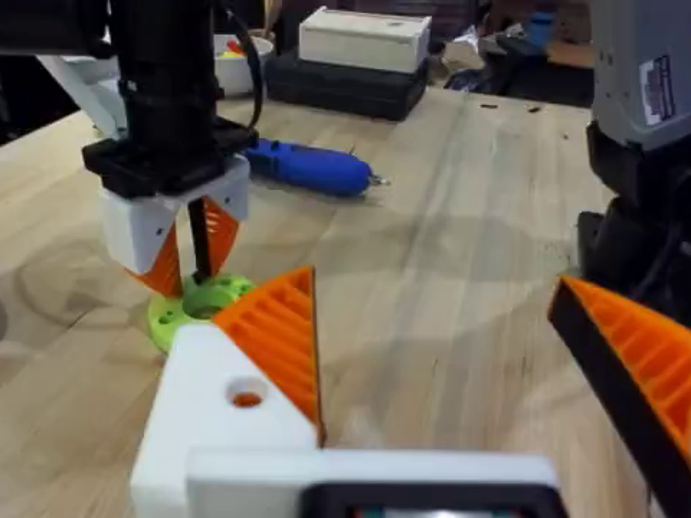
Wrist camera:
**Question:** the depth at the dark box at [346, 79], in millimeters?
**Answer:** approximately 781 mm

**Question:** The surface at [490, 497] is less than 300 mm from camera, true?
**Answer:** yes

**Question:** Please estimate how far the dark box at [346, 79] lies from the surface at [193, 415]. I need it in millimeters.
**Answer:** approximately 725 mm

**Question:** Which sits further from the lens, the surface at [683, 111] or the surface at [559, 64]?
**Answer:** the surface at [559, 64]

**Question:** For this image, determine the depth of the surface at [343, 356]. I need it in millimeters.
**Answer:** approximately 390 mm

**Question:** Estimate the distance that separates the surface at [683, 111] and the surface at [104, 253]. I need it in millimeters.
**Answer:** approximately 478 mm

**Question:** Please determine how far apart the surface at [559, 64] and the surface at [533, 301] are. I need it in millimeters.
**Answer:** approximately 1430 mm

